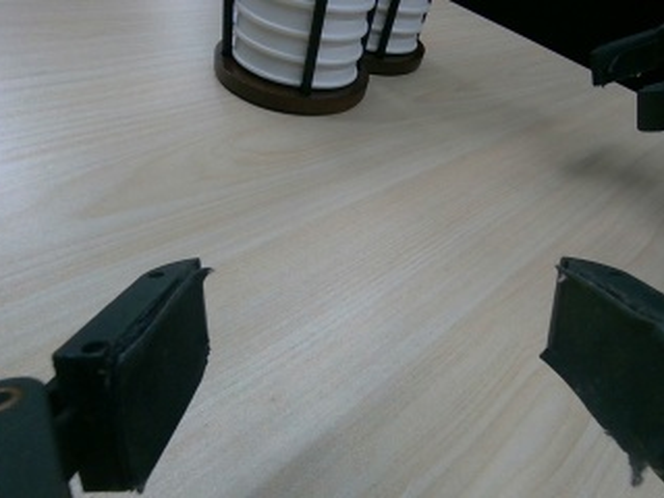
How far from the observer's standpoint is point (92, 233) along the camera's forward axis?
185 mm

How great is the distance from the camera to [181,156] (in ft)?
0.765

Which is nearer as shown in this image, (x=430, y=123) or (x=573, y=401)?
(x=573, y=401)

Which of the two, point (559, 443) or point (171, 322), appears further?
point (559, 443)

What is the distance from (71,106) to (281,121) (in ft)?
0.374

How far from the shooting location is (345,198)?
0.770 ft

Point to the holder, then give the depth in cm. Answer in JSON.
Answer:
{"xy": [289, 94], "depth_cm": 27.8}

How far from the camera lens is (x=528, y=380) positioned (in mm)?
174

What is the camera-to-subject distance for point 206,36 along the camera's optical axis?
345 mm

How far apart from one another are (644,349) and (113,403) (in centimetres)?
8.1

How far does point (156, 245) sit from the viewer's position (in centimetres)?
18.7

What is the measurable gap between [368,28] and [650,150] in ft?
0.844

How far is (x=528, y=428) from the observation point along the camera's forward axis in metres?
0.159

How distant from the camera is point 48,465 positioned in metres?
0.049

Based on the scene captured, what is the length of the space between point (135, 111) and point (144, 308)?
21.6 centimetres

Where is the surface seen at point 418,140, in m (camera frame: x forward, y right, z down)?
(0.295, 0.057, -0.072)

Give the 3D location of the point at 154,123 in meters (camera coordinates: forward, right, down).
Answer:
(0.250, -0.097, -0.069)

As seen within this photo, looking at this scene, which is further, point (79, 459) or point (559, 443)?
point (559, 443)
